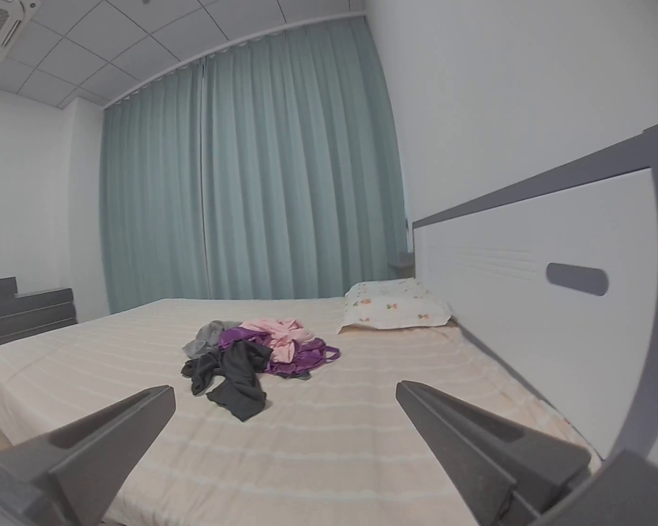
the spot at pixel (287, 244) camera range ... 1939 millimetres
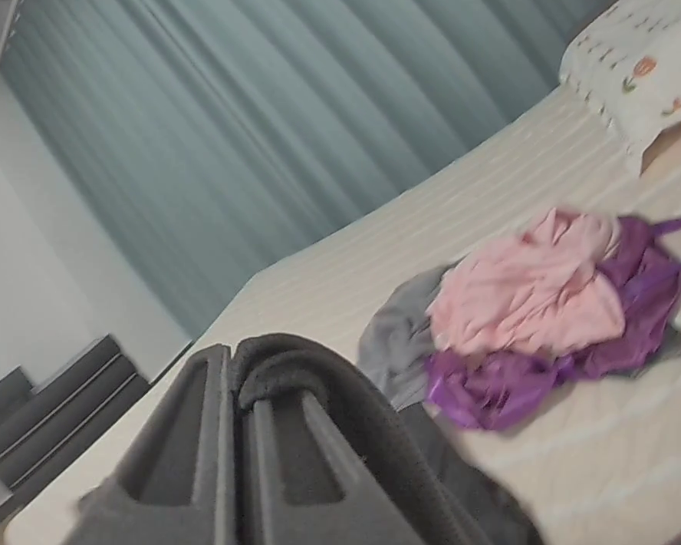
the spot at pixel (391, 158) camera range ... 1722 millimetres
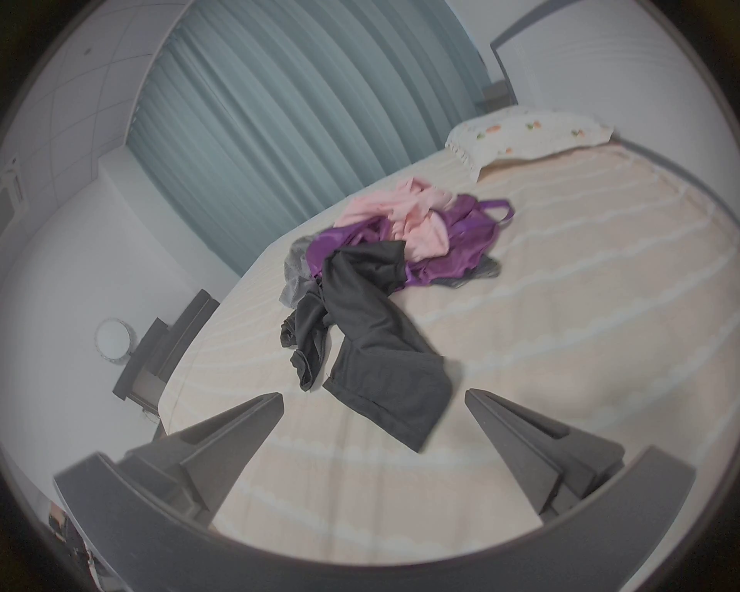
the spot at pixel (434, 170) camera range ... 670 millimetres
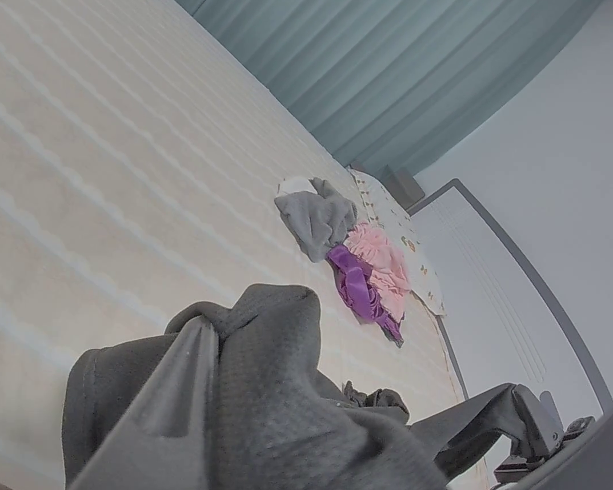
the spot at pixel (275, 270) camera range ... 476 millimetres
